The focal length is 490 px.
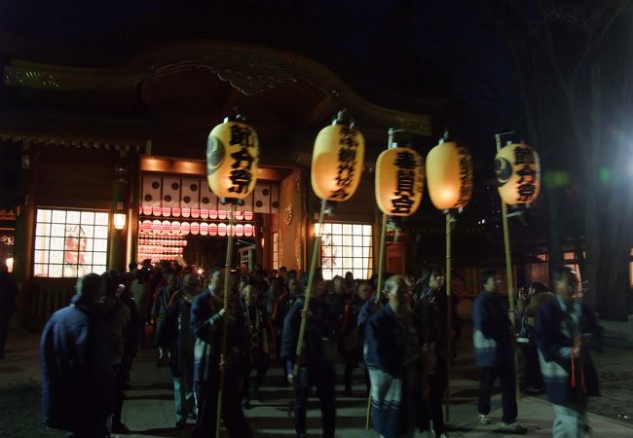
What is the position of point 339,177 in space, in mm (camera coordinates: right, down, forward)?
(330, -597, 7055)

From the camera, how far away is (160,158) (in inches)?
543

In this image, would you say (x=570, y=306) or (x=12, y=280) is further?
(x=12, y=280)

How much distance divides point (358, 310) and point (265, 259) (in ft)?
31.7

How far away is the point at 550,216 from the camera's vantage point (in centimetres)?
1455

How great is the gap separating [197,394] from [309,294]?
5.29 feet

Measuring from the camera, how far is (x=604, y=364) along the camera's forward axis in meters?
10.3

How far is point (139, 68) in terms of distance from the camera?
11.6 meters

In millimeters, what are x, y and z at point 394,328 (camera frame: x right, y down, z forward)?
(702, 981, 4383)

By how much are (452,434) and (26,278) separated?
10890mm

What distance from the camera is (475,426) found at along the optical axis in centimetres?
628

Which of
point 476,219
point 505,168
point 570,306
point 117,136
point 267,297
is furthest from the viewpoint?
point 476,219

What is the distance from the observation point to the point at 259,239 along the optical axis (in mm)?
18594

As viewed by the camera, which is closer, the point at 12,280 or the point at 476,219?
the point at 12,280

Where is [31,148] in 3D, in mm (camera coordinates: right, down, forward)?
(-7144, -1771, 12273)

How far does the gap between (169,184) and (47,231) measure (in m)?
3.71

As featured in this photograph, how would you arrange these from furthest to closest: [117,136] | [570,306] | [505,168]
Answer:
[117,136] → [505,168] → [570,306]

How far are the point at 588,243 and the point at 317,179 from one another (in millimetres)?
10687

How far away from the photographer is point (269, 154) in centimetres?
1435

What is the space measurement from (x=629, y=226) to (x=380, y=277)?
1076 centimetres

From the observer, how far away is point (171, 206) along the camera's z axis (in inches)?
593

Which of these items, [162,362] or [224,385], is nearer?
[224,385]

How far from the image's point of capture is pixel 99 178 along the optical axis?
13.0m
